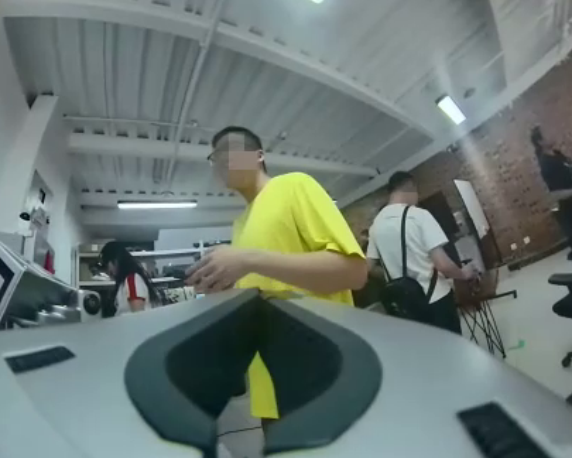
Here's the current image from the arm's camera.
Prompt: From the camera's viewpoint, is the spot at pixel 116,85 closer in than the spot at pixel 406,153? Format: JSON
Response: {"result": true}

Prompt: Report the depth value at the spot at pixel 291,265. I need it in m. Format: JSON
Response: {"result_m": 0.48}

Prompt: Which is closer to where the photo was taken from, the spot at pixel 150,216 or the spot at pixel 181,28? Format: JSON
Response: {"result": "spot at pixel 181,28"}

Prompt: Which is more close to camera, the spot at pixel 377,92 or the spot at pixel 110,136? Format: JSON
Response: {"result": "spot at pixel 110,136"}

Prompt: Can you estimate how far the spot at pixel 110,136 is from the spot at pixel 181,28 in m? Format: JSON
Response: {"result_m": 1.58}

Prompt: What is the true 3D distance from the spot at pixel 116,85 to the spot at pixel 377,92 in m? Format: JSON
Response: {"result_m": 2.86}

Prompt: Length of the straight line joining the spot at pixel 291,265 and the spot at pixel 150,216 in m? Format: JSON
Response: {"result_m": 3.84}

